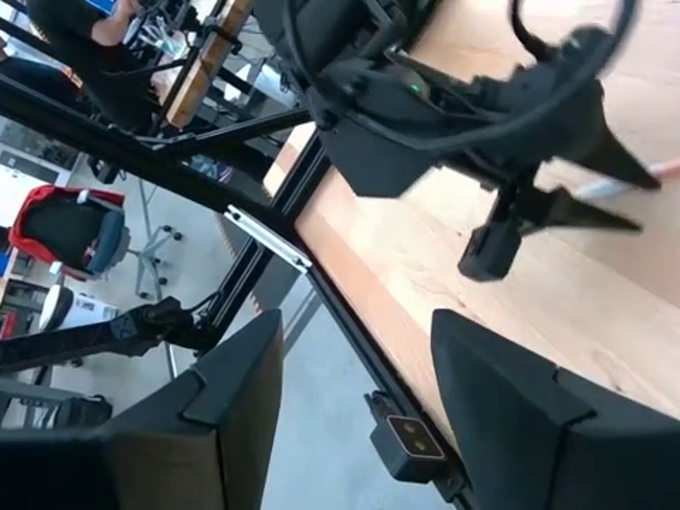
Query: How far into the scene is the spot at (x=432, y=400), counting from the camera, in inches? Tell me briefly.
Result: Relative to the camera, the spot at (x=432, y=400) sits at a depth of 16.7in.
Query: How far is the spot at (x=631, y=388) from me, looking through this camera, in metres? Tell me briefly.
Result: Measured from the camera, the spot at (x=631, y=388) is 0.310m away.
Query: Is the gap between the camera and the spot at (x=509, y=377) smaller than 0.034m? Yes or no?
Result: No
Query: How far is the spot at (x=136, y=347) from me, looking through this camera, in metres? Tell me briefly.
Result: The camera sees the spot at (x=136, y=347) at a depth of 0.731m.
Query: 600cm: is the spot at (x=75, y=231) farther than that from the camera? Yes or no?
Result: No
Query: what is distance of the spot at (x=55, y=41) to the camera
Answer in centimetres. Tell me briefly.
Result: From the lens, the spot at (x=55, y=41) is about 166.8cm away.
